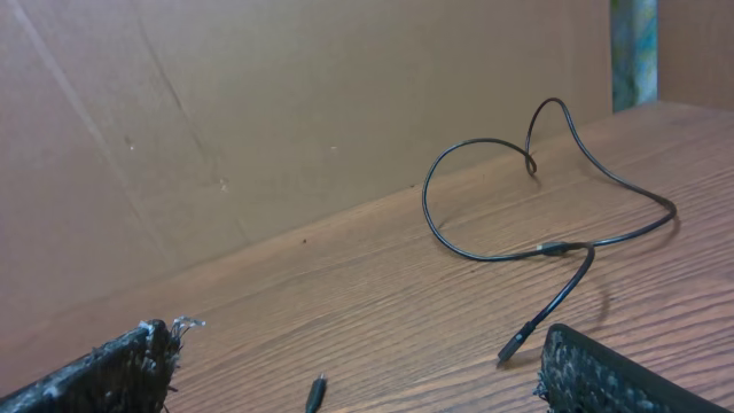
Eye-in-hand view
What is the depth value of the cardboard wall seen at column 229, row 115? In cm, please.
57.1 cm
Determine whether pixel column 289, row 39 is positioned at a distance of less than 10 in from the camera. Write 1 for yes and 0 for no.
0
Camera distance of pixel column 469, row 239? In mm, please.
450 mm
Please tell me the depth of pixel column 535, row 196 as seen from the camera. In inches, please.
19.1 in
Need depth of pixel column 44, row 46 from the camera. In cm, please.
51.2 cm
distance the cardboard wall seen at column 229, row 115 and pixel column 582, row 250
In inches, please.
19.8 in
